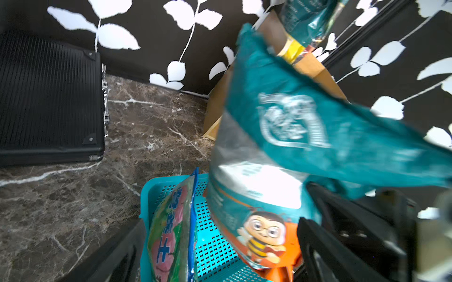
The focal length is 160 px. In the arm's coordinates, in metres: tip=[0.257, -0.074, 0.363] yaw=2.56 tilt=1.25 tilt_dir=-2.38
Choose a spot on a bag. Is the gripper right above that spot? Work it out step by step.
Bag: pixel (293, 136)
Going straight down, the gripper lands at: (123, 264)
Gap right in the picture ≈ 0.049 m
Gap up in the picture ≈ 0.064 m
Picture right, in the arm's axes = (cos(yaw), sin(yaw)) = (cos(2.56), sin(2.56)) = (-0.836, 0.549)
Picture up, in the arm's axes = (-sin(yaw), cos(yaw)) = (-0.549, -0.836)
Move = gap right * picture right + gap up * picture up = 0.049 * (-0.836, 0.549) + 0.064 * (-0.549, -0.836) = (-0.076, -0.027) m
New position = tip + move = (0.257, -0.074) + (-0.076, -0.027) = (0.181, -0.101) m
Length of the move = sqrt((-0.076)^2 + (-0.027)^2) = 0.081 m
Lined up (within 0.02 m)? 0.081 >= 0.02, so no
